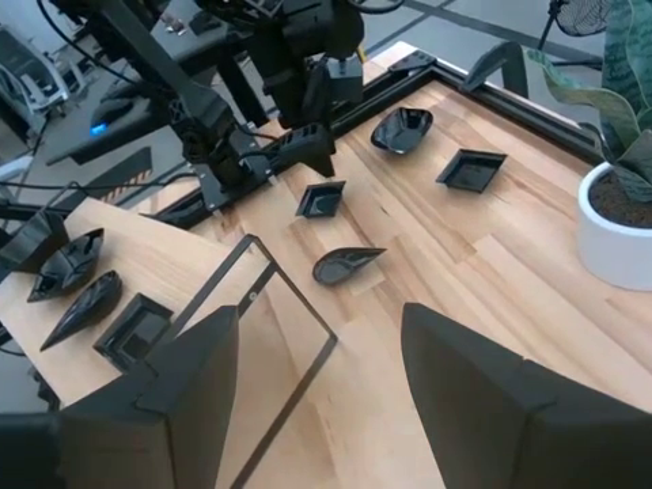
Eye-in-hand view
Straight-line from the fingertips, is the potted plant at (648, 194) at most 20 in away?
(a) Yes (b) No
a
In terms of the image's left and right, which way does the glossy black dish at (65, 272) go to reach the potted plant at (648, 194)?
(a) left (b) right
b
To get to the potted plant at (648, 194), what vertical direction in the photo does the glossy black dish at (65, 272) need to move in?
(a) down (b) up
b
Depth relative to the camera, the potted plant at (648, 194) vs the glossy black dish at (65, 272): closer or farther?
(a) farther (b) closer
b
